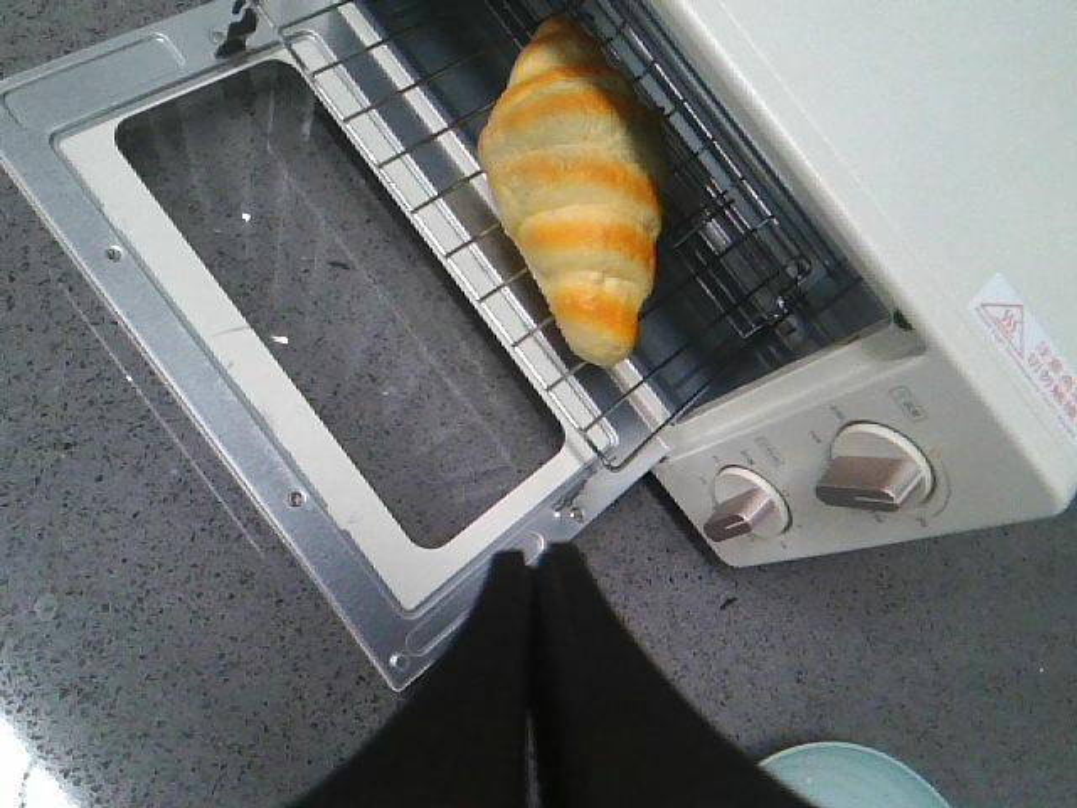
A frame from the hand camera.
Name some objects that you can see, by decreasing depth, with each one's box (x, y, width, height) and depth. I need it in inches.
- light green plate: [761, 742, 188, 66]; 16.3 in
- croissant: [478, 15, 187, 350]; 12.7 in
- white toaster oven: [0, 0, 1077, 687]; 11.4 in

